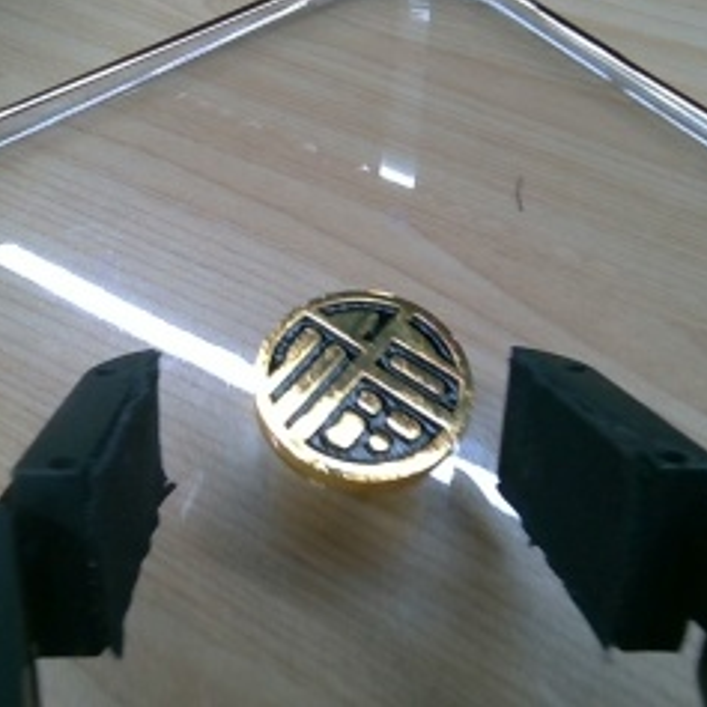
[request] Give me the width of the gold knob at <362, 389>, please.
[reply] 28 millimeters
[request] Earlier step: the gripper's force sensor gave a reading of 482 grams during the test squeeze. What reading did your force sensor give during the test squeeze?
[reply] The force sensor gave a reading of 482 grams.
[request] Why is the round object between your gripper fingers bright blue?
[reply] It isn't blue; the round object is gold with dark recessed areas.
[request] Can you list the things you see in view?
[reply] I see a round gold knob-like object, a clear glossy panel with shiny edges, a light wood-grain surface, and two dark gripper fingers.
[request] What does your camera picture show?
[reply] It shows a round gold object with a raised design on a clear, reflective panel over a light wood-grain surface, with my dark gripper fingers on either side of it.
